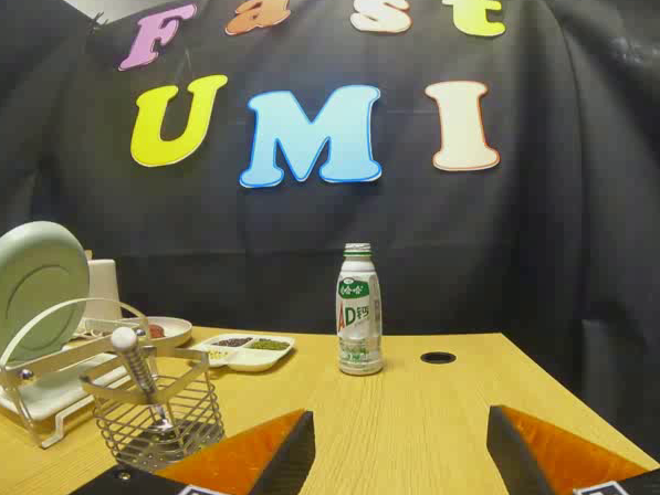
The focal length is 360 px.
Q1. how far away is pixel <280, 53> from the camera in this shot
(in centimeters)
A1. 89.2 cm

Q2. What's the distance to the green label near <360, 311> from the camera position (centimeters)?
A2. 45.5 cm

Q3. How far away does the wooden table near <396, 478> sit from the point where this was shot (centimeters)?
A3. 20.3 cm

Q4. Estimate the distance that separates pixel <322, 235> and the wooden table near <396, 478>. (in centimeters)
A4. 67.2 cm

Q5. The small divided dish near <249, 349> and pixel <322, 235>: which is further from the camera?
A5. pixel <322, 235>

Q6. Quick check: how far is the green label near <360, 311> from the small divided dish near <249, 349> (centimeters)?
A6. 20.4 cm

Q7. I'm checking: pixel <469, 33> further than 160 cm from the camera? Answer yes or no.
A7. no

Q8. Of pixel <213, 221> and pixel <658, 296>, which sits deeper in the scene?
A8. pixel <213, 221>

